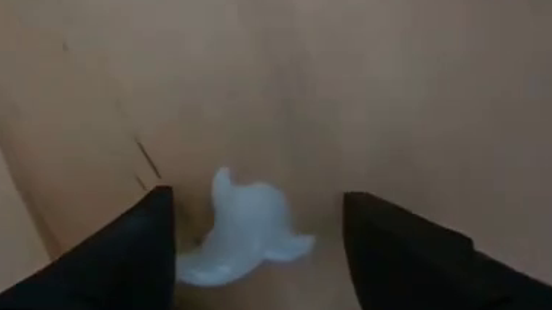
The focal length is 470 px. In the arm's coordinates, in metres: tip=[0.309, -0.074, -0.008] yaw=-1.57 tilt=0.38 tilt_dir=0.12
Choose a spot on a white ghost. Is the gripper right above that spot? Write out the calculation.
White ghost: at (249, 237)
Where the gripper would land: (272, 213)
Error right in the picture ≈ -0.006 m
Error up in the picture ≈ -0.006 m
Picture right, in the arm's axes = (cos(yaw), sin(yaw)) = (cos(-1.57), sin(-1.57)) = (0.001, -1.000)
Picture up, in the arm's axes = (-sin(yaw), cos(yaw)) = (1.000, 0.001)
Move = error right × picture right + error up × picture up = -0.006 × (0.001, -1.000) + (-0.006) × (1.000, 0.001) = (-0.006, 0.006) m
New position = tip + move = (0.309, -0.074) + (-0.006, 0.006) = (0.303, -0.068) m
Length of the move = √((-0.006)² + 0.006²) = 0.008 m
Lined up (within 0.02 m)? 0.008 < 0.02, so yes
